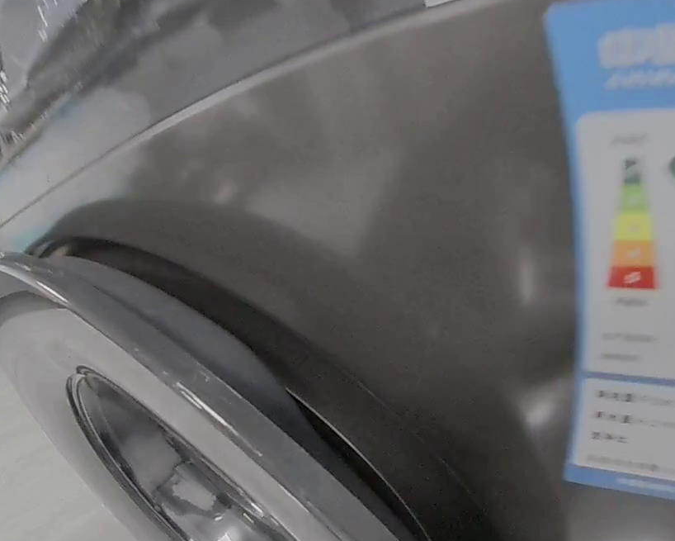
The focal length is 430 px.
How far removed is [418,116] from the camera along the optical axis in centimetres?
8.7

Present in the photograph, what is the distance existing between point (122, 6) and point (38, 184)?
0.111 meters

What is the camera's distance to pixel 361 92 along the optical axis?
0.090 meters

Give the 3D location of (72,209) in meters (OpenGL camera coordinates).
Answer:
(-0.112, 0.031, -0.165)

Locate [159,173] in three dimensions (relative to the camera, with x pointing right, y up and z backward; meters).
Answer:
(-0.054, 0.032, -0.129)

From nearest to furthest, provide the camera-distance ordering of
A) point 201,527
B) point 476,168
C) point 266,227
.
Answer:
point 476,168
point 266,227
point 201,527

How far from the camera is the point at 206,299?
150 mm

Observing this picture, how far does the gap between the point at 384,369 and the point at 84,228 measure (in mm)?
140

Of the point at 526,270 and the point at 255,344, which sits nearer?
the point at 526,270

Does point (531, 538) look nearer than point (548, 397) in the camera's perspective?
No

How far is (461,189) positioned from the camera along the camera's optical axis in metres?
0.091

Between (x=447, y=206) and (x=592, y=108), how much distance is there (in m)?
0.034

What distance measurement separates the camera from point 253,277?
13.4 centimetres

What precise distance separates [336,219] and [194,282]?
6.7 centimetres

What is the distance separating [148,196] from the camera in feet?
0.454

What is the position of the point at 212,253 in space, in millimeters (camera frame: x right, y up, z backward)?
(-40, 6, -137)

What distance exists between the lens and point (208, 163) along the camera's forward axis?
0.119 meters

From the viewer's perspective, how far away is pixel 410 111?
8.8 cm

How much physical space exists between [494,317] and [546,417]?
0.102 ft

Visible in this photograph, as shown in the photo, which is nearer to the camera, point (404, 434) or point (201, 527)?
point (404, 434)

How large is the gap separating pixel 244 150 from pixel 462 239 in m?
0.058

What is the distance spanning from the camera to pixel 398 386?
125mm

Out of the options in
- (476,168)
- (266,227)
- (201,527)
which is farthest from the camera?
(201,527)
